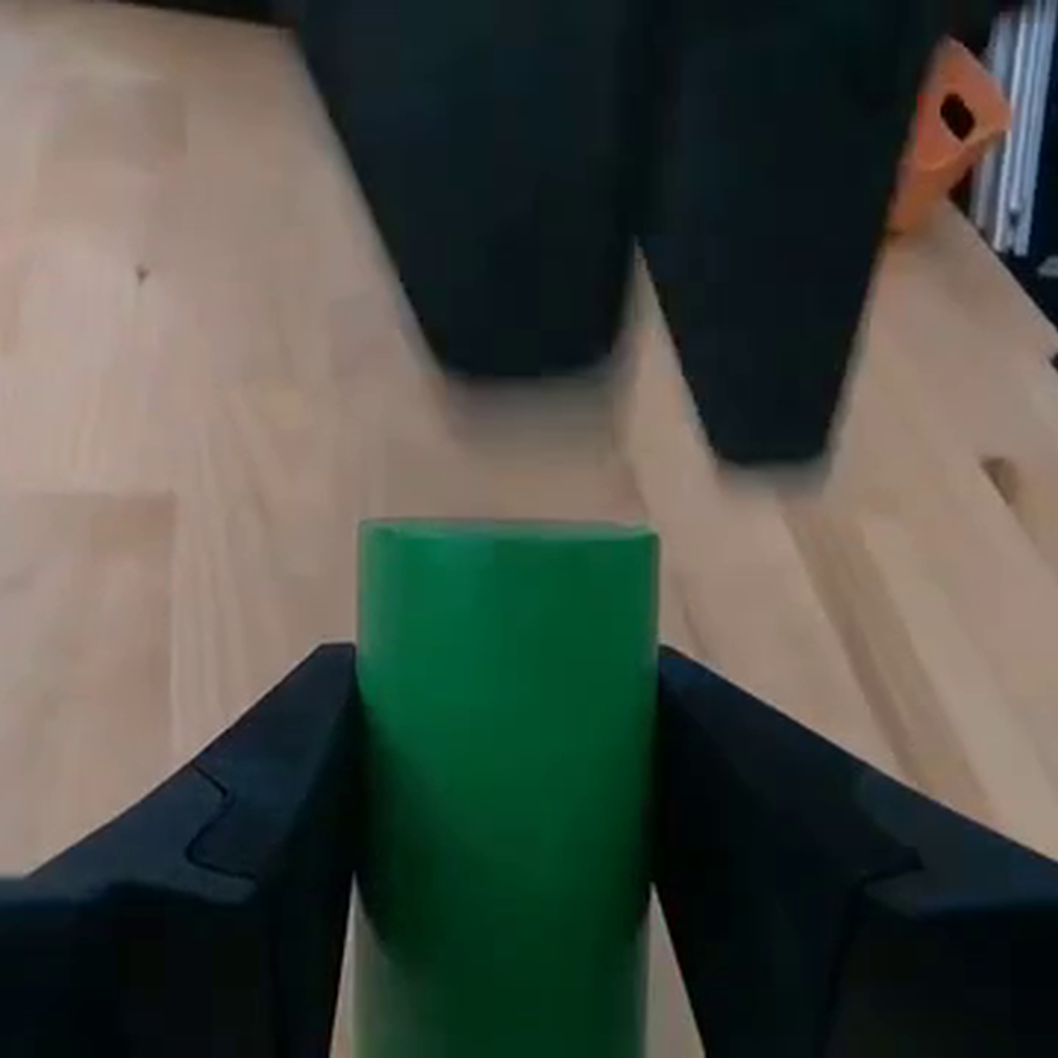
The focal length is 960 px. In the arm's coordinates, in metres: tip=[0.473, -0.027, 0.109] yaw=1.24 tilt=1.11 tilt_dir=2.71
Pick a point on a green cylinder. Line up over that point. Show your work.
Green cylinder: pixel (509, 739)
Where the gripper would land: (495, 703)
Offset right in the image ≈ -0.006 m
Offset up in the image ≈ -0.019 m
Image right, in the arm's axes = (cos(yaw), sin(yaw)) = (cos(1.24), sin(1.24)) = (0.325, 0.946)
Image up, in the arm's axes = (-sin(yaw), cos(yaw)) = (-0.946, 0.325)
Move = offset right × image right + offset up × image up = -0.006 × (0.325, 0.946) + (-0.019) × (-0.946, 0.325) = (0.016, -0.012) m
Target = tip + move = (0.473, -0.027) + (0.016, -0.012) = (0.489, -0.039) m
Distance to move = √(0.016² + (-0.012)²) = 0.02000 m
Lined up already (within 0.02 m)? 0.02000 ≥ 0.02, so no
